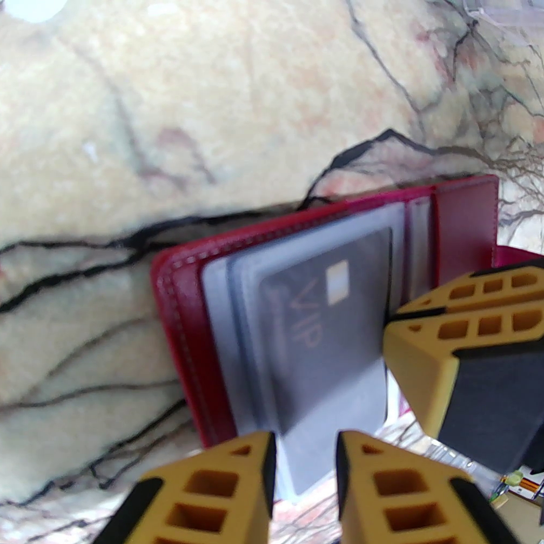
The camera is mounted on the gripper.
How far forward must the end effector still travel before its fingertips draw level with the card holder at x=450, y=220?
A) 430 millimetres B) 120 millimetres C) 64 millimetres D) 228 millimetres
C)
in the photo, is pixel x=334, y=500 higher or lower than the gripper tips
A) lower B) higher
A)
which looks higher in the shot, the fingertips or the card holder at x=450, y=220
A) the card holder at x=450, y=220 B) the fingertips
A)
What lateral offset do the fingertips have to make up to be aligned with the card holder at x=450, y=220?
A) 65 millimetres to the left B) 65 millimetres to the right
B)
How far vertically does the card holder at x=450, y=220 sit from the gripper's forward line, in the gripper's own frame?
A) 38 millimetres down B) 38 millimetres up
B)
